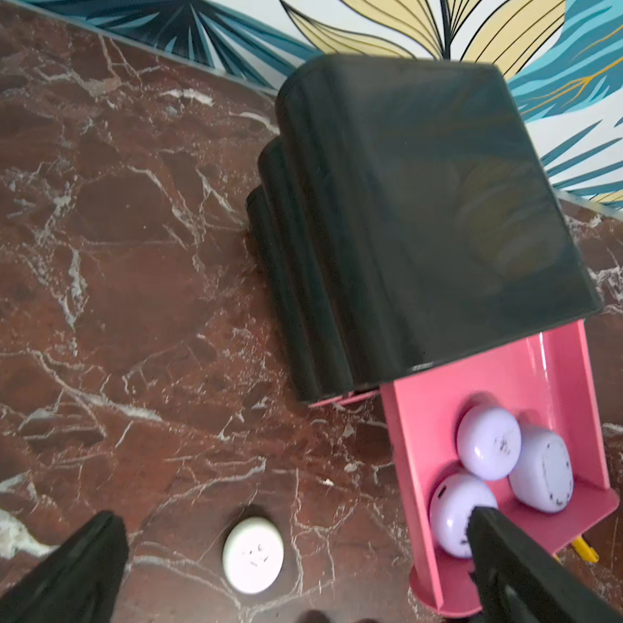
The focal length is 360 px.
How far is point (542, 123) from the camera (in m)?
0.498
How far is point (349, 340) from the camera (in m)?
0.221
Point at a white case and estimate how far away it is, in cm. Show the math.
Location: (253, 553)
Edges: (223, 555), (284, 555)
Size in pixels = 284 − 223 = 61 px
True size ≈ 4.9 cm
Depth = focal length × true size ÷ size in pixels = 360 × 4.9 ÷ 61 = 28.9 cm
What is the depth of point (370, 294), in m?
0.207
